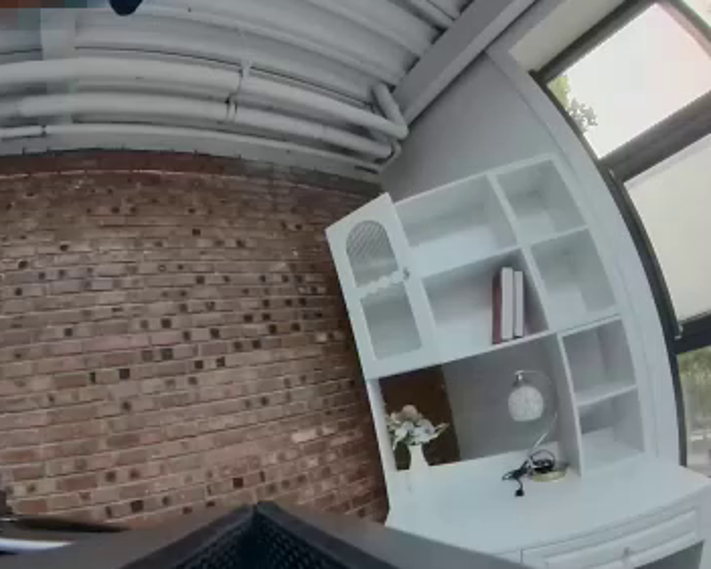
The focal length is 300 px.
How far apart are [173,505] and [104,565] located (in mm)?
1096

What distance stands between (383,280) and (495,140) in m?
1.07

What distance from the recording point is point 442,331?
1384 millimetres

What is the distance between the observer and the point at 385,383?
1.54 m

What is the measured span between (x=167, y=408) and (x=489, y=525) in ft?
3.70

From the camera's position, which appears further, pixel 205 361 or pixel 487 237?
pixel 487 237

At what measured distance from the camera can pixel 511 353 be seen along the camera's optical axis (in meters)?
1.53

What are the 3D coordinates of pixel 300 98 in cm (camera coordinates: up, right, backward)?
(88.9, -20.9, -138.4)

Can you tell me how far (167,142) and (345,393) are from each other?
1.53 metres

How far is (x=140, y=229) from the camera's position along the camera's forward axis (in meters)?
1.08

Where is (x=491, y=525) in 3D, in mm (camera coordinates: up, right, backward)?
(-675, 457, -757)

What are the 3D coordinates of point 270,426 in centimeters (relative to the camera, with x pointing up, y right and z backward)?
(-55.5, -31.4, -108.0)

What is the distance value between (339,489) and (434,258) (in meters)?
1.12

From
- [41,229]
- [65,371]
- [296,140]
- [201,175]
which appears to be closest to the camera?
[65,371]

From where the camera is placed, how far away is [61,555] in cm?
3.4

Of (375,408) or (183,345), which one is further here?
(375,408)

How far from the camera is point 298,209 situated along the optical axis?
1.68 metres

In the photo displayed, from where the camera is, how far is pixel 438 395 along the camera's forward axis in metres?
1.76

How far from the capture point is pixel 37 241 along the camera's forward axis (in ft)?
2.58

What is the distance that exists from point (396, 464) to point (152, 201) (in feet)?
5.36

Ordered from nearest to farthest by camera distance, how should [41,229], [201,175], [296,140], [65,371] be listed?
[65,371], [41,229], [201,175], [296,140]

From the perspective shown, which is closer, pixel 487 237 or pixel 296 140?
pixel 487 237

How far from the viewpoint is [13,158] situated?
0.83m
